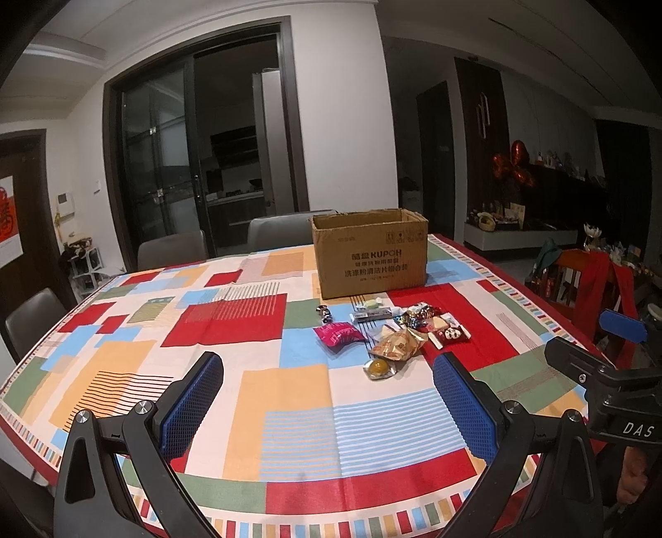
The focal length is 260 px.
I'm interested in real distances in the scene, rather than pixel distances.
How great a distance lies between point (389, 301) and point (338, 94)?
143.4 centimetres

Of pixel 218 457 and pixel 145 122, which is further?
pixel 145 122

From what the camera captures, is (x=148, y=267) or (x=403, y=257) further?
(x=148, y=267)

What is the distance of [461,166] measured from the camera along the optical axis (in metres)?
2.32

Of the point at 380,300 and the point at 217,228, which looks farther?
the point at 217,228

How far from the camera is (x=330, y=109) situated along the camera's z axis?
4.315ft

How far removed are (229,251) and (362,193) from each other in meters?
2.42

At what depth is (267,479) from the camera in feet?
0.65

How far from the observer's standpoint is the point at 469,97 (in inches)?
72.46

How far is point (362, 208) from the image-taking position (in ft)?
5.26

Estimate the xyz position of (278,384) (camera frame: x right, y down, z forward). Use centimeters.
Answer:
(-6.8, 14.1, 32.6)

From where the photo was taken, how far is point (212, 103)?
2777mm

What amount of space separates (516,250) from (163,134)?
3577 millimetres

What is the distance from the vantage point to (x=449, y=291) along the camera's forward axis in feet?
1.66

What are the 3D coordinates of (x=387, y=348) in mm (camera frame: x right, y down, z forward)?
(82, 92, 335)

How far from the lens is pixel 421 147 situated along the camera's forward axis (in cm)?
314.6

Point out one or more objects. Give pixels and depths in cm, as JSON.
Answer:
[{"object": "red packet", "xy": [449, 333], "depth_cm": 35.6}, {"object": "pink packet", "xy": [338, 334], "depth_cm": 37.3}, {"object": "open brown cardboard box", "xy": [370, 253], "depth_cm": 49.1}, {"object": "round yellow sweet", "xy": [378, 367], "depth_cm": 32.5}, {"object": "gold crinkled packet", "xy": [398, 344], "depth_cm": 33.1}]

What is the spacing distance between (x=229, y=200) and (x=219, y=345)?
10.838ft
